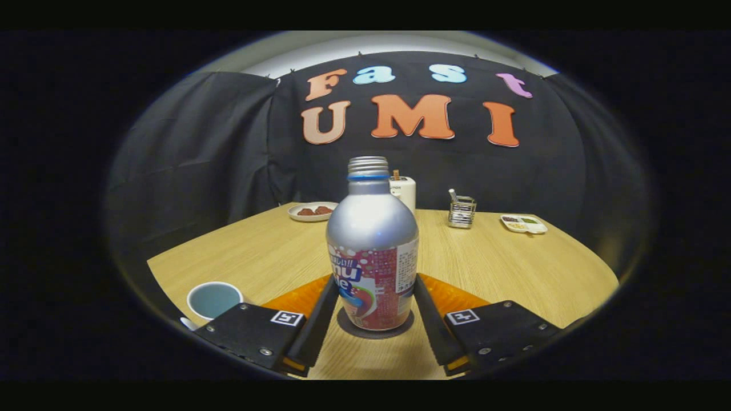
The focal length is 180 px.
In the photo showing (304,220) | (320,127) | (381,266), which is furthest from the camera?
(320,127)

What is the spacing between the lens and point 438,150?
0.697 meters

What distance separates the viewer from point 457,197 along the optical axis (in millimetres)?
522

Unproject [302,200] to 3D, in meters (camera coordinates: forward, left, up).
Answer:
(0.996, 0.390, 0.055)

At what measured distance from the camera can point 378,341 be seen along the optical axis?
0.508ft

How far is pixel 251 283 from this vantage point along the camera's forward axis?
0.246m

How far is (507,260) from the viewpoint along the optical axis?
0.961 feet

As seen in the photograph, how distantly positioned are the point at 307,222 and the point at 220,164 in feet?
2.428

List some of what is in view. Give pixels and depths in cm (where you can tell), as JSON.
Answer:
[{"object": "small divided dish", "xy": [523, 224], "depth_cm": 43.3}, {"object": "cup", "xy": [214, 299]}, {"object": "plate", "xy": [312, 212]}, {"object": "dark round coaster", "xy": [379, 334], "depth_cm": 16.0}, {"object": "silver bottle", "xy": [373, 245], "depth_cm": 10.8}, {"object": "wire holder", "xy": [461, 212]}]

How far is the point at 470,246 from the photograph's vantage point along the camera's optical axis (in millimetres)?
385

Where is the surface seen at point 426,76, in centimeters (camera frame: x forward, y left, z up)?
(62.4, -26.7, 72.8)

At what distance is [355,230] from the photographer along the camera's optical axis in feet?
0.364

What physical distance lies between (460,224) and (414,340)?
1.412 feet

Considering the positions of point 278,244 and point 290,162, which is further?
point 290,162

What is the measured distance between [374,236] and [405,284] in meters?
0.054

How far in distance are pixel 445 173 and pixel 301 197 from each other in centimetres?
76.7

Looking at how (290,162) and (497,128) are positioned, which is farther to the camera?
(290,162)

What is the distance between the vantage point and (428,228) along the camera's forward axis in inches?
20.78
